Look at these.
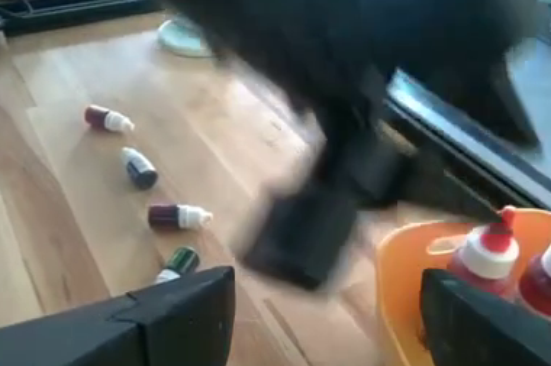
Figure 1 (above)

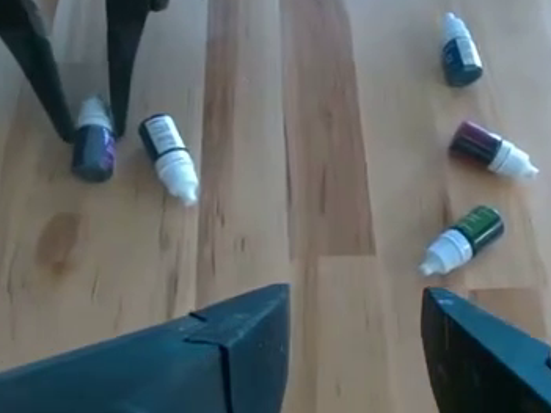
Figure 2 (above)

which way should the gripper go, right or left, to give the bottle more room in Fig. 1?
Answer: Left
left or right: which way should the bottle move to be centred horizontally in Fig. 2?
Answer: Left
